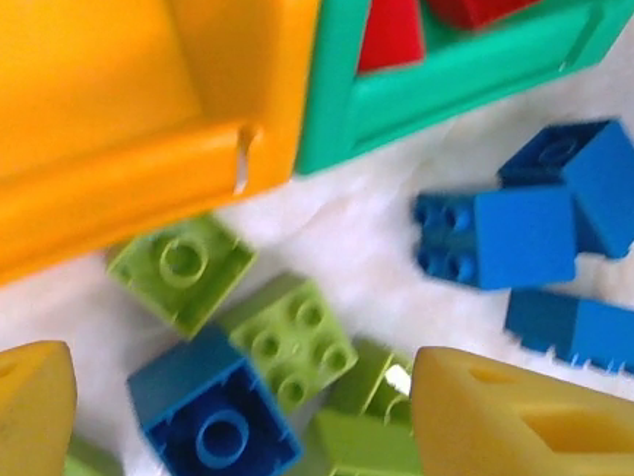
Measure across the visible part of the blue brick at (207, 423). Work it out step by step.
Physical size ≈ 3.1 cm
Opposite edges: (158, 456), (265, 387)
Apparent size = √((265 - 158)² + (456 - 387)²) = 127 px
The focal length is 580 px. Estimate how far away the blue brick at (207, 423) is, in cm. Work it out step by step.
Distance = focal length × physical size / apparent size = 580 × 3.1 / 127 = 14.2 cm
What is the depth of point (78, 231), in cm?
14.1
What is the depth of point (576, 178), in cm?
19.2
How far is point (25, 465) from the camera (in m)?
0.075
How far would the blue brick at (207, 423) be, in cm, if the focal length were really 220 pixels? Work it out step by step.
Distance = focal length × physical size / apparent size = 220 × 3.1 / 127 = 5.4 cm
